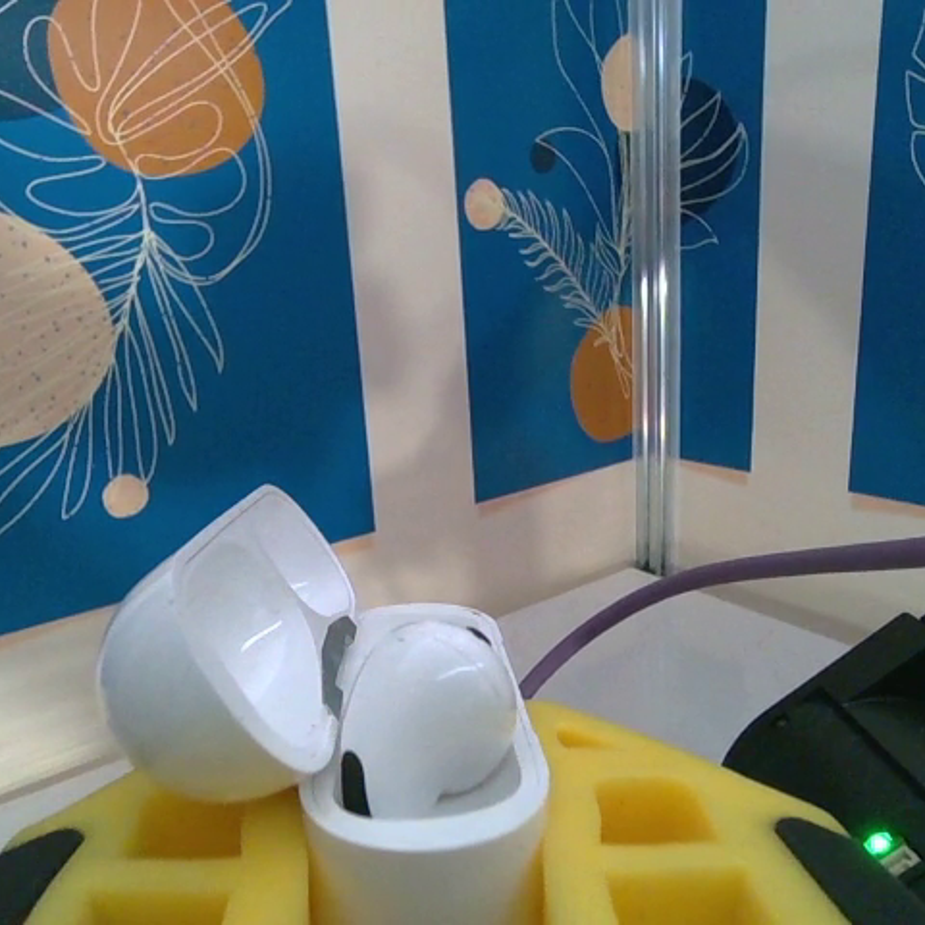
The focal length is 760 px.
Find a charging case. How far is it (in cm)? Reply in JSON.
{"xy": [226, 615], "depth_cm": 6.7}
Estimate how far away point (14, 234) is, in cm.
54.5
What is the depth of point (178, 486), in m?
0.64
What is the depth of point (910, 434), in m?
0.71
